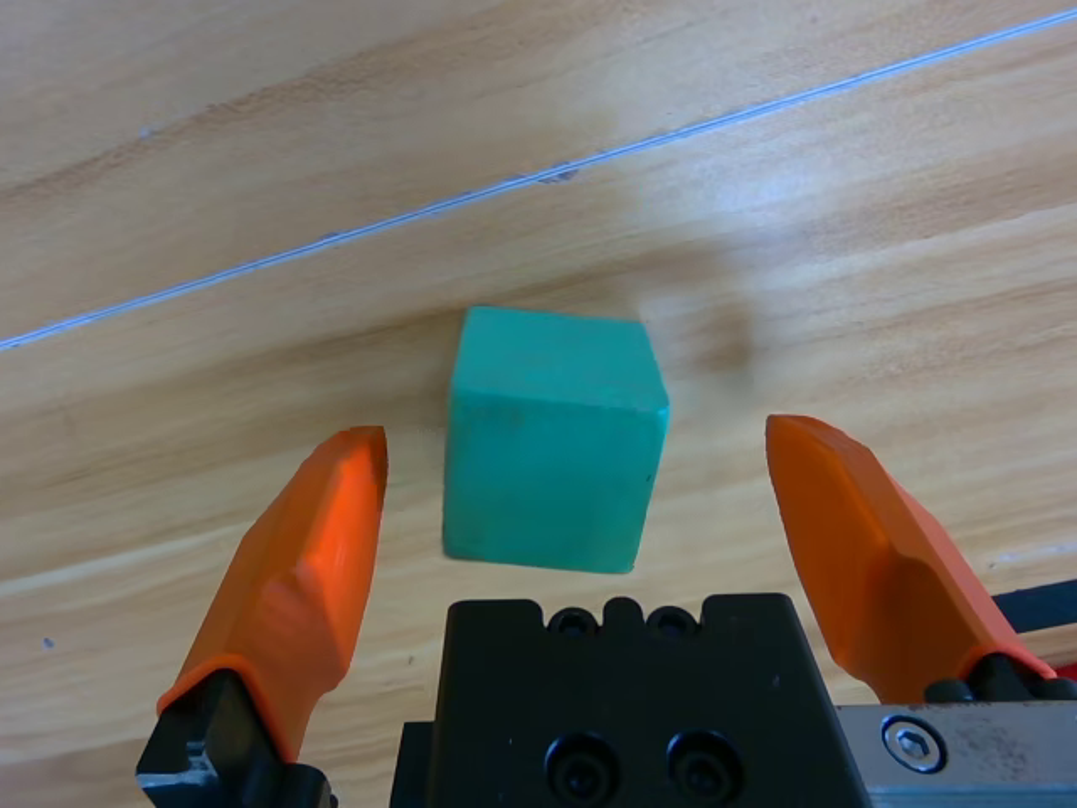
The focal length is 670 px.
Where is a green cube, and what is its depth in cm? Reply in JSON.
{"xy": [559, 403], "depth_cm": 11.8}
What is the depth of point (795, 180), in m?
0.137
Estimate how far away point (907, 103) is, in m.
0.130
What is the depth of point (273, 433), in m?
0.170
